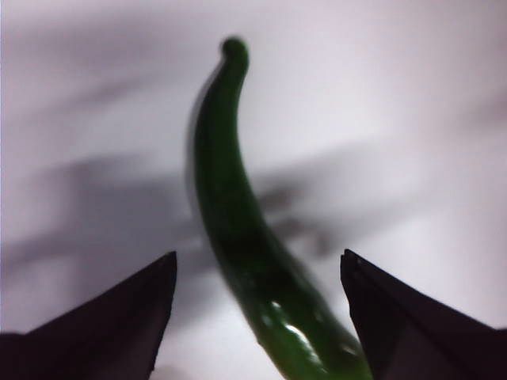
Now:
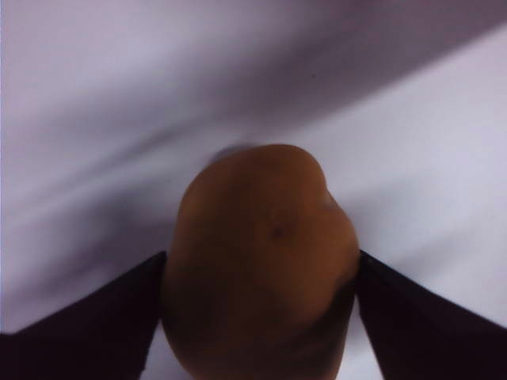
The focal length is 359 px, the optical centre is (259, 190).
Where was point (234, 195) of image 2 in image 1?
out of view
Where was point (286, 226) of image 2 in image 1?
out of view
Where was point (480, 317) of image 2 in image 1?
on the gripper
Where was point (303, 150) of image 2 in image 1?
out of view
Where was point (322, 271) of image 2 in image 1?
moved
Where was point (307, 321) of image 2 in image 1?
moved
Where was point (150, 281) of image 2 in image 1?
on the gripper
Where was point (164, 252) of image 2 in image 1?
on the gripper
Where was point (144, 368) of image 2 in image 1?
on the gripper
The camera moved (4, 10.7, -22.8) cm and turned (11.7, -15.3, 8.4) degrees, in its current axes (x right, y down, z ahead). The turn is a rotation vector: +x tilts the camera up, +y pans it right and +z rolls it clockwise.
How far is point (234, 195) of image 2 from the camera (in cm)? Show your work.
Match in image 1: out of view, so can't triangulate
Estimated depth ≈ 10.0 cm
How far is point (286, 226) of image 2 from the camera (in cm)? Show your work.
Match in image 1: out of view, so can't triangulate
Estimated depth ≈ 9.7 cm
